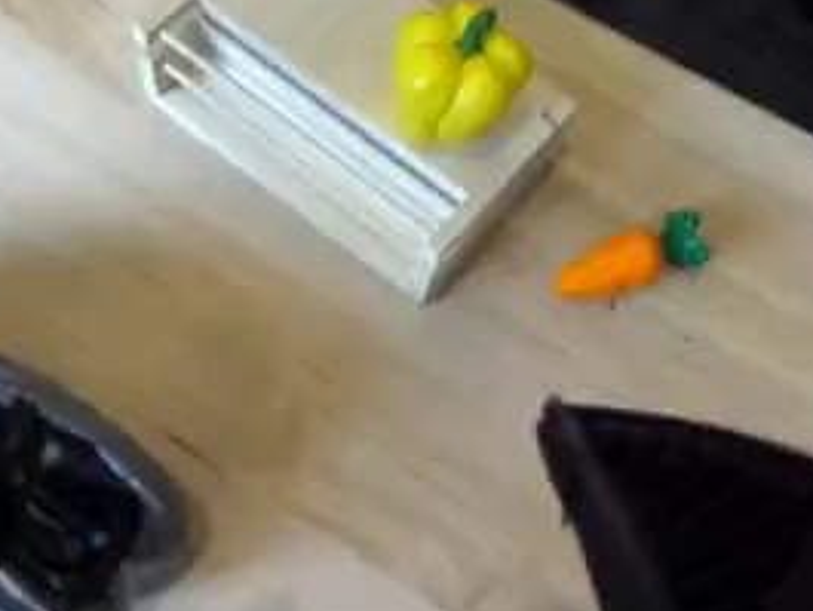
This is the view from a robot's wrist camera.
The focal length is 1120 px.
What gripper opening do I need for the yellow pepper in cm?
Approximately 5.6 cm
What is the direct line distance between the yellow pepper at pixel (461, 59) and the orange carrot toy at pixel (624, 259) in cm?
Approximately 13.3 cm
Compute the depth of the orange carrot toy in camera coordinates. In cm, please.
Approximately 53.7 cm
